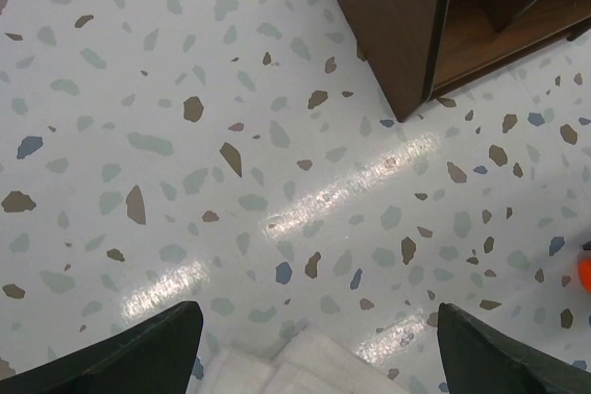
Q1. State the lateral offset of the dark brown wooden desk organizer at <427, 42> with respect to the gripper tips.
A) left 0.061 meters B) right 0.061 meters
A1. B) right 0.061 meters

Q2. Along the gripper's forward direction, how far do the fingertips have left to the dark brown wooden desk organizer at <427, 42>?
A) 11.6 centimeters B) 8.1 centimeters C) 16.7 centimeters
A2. C) 16.7 centimeters

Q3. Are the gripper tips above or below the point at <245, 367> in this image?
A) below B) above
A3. B) above

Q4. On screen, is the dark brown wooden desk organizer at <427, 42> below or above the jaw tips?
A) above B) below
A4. A) above

